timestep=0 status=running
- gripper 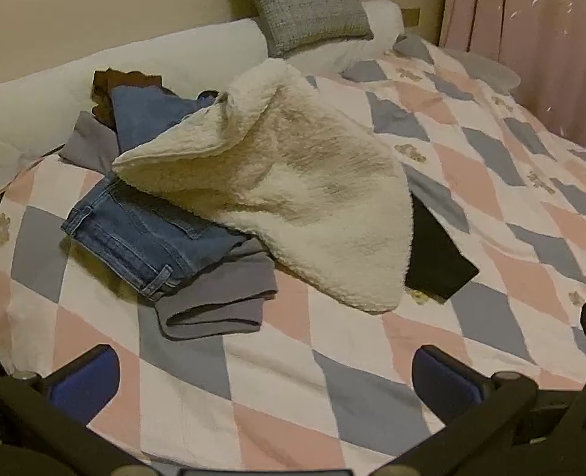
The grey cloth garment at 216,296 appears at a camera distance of 58.1 cm.
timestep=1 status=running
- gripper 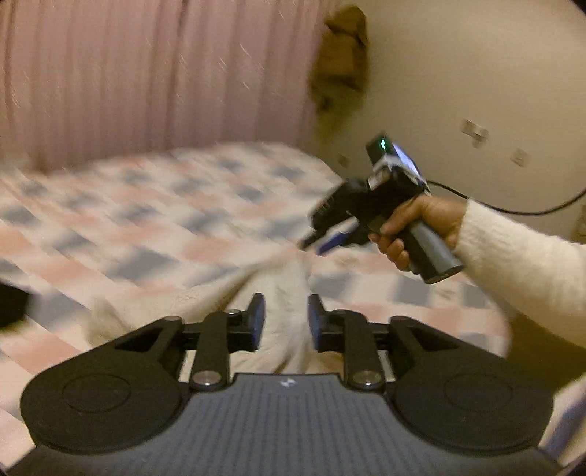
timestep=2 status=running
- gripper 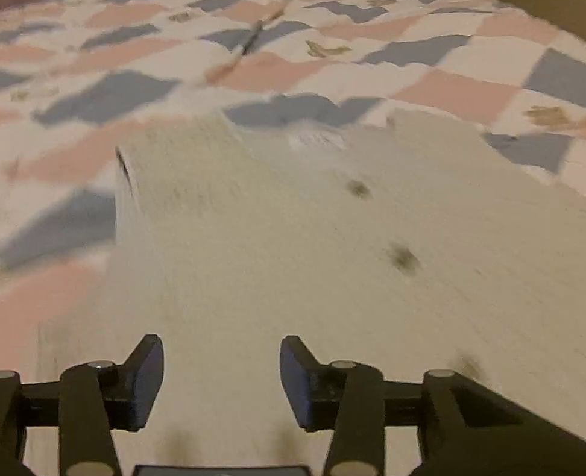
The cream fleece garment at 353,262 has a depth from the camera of 30.0 cm.
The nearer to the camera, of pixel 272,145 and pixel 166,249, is pixel 166,249.
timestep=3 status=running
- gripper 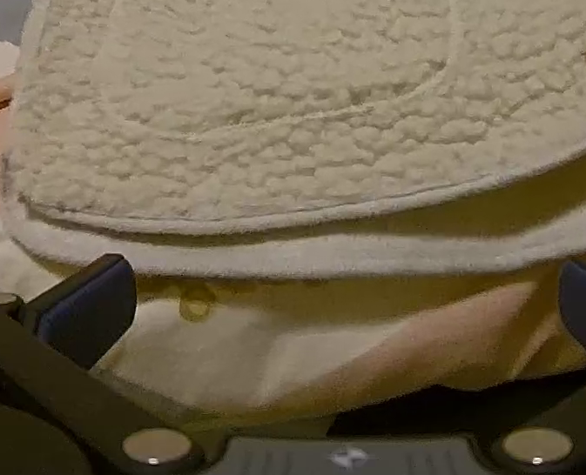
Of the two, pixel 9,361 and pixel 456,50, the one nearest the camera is pixel 9,361.
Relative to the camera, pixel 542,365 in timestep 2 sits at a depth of 23.6 cm.
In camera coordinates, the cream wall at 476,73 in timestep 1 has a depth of 118.3 cm.
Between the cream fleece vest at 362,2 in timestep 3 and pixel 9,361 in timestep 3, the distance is 21.4 cm.
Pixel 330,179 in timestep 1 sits 126.4 cm from the camera.
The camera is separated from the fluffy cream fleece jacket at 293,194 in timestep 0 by 66.4 cm.
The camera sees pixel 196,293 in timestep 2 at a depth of 27.8 cm.
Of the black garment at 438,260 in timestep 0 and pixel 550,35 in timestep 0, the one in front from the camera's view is the black garment at 438,260 in timestep 0.
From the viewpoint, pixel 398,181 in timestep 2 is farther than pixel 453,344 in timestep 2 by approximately 12.4 cm.
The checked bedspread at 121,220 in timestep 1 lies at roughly 77.0 cm from the camera.
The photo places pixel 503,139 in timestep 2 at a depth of 49.8 cm.
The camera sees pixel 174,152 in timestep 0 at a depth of 52.7 cm.
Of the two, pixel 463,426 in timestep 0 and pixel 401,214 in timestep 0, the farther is pixel 401,214 in timestep 0.
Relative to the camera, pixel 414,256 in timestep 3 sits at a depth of 21.7 cm.
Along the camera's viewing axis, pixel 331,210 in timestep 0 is 68.5 cm out.
